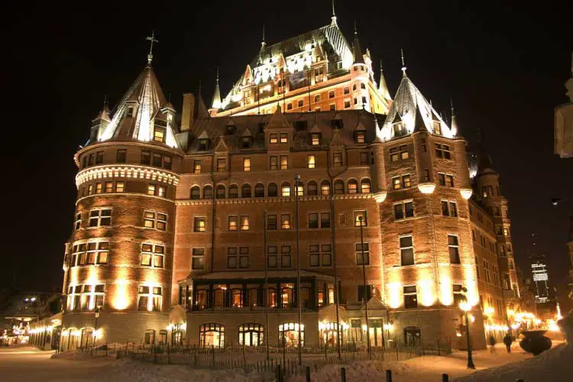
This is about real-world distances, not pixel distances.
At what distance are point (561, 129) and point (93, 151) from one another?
53.6 meters

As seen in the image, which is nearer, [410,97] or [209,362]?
[209,362]

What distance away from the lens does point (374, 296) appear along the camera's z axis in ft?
170

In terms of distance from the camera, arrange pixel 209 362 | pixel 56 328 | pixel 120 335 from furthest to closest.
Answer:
pixel 56 328
pixel 120 335
pixel 209 362

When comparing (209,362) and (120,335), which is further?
(120,335)

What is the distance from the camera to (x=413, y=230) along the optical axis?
52.8m

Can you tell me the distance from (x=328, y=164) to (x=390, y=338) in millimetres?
20761

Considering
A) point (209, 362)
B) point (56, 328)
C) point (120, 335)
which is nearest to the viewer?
point (209, 362)

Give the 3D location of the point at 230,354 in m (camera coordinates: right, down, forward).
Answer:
(-4.18, 12.13, 36.25)

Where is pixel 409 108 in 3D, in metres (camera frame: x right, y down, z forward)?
(14.78, -9.84, 58.41)

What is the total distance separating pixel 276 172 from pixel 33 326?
4863 cm

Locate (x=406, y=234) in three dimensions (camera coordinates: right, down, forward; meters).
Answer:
(13.12, 4.71, 53.16)

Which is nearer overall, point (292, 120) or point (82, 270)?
point (82, 270)

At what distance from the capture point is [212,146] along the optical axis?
62375 millimetres

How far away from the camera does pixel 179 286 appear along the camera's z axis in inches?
2175

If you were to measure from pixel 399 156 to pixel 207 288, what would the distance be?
26.2 meters

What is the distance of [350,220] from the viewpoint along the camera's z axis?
55812 millimetres

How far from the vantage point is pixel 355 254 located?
5466 centimetres

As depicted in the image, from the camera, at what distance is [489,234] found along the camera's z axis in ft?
236

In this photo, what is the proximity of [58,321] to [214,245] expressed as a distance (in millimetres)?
21726

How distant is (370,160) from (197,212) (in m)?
21.6

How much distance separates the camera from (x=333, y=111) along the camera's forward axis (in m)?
66.0

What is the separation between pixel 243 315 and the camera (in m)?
48.6
